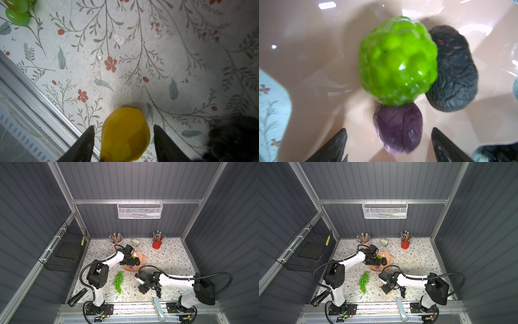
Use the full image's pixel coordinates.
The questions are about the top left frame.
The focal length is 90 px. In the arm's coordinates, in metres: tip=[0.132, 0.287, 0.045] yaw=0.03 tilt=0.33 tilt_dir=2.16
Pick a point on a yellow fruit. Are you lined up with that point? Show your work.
Yellow fruit: at (124, 140)
Going straight down, the gripper lands at: (124, 130)
Offset right in the image ≈ 0.003 m
Offset up in the image ≈ 0.001 m
Image right, in the arm's axes = (cos(yaw), sin(yaw)) = (cos(0.03), sin(0.03)) = (1.000, 0.030)
Image up, in the arm's axes = (-sin(yaw), cos(yaw)) = (-0.030, 1.000)
Move = offset right · image right + offset up · image up = 0.003 · (1.000, 0.030) + 0.001 · (-0.030, 1.000) = (0.003, 0.001) m
Goal = tip + move = (0.132, 0.287) + (0.003, 0.001) = (0.135, 0.288) m
Distance to move = √(0.003² + 0.001²) = 0.003 m
Lined up (within 0.02 m)? 0.003 < 0.02, so yes
